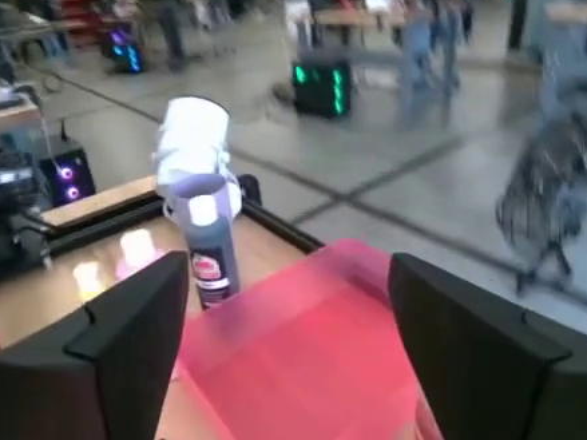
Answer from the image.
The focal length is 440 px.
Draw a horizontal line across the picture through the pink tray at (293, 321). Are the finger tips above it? Yes.
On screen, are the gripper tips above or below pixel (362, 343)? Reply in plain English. In the 2D image, the gripper tips are above pixel (362, 343).
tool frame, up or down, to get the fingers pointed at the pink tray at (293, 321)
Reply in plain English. The gripper should go down.
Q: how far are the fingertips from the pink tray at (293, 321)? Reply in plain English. approx 41.8 cm
